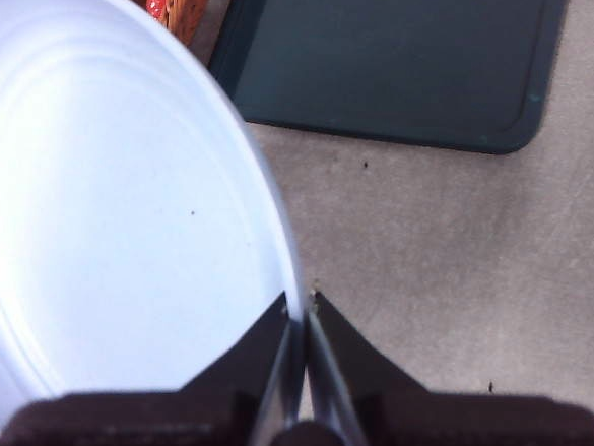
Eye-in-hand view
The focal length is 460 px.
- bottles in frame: False
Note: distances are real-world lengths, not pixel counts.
- pixel 99,330 to pixel 305,64 straight line: 26.9 centimeters
- can see the blue plate: True
- distance camera to pixel 72,202: 17.6 centimeters
